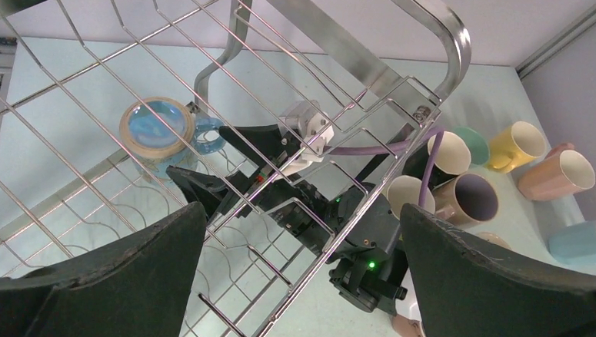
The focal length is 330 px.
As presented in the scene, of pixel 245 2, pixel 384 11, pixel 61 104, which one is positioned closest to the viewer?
pixel 245 2

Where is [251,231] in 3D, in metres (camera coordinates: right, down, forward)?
(-0.073, 0.101, 0.529)

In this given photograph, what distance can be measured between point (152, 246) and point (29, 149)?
0.550m

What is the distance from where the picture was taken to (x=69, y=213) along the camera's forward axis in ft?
1.463

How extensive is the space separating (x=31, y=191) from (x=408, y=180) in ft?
1.842

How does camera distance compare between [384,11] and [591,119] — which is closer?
[384,11]

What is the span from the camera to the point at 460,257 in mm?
91

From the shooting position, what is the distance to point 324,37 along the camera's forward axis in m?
0.257

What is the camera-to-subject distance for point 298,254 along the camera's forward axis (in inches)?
19.80

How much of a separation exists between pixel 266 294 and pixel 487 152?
0.506 meters

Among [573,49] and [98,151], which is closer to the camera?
[98,151]

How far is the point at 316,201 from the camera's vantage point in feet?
1.144

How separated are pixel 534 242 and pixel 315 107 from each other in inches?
24.75

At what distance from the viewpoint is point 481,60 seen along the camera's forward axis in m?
0.831

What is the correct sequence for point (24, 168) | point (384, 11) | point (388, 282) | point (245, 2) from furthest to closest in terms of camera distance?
point (384, 11), point (24, 168), point (388, 282), point (245, 2)

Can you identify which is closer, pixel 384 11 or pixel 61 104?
pixel 61 104

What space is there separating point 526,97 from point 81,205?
990 millimetres

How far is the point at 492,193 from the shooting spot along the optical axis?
53.8cm

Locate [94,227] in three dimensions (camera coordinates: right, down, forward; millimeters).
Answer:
(-272, 79, 446)

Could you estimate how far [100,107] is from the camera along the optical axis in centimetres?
55.7

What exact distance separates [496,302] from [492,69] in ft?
3.084

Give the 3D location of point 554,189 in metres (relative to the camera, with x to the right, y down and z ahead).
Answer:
(0.505, 0.041, 0.631)

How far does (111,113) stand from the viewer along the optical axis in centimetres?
55.7
